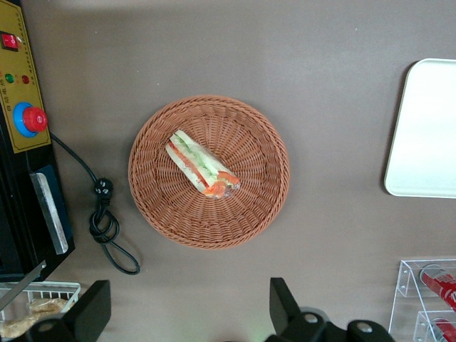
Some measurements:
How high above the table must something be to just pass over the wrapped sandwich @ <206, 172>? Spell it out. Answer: One hundred one millimetres
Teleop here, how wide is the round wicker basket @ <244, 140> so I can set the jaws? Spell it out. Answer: Two hundred eighty-nine millimetres
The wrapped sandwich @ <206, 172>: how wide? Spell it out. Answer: Fifty-seven millimetres
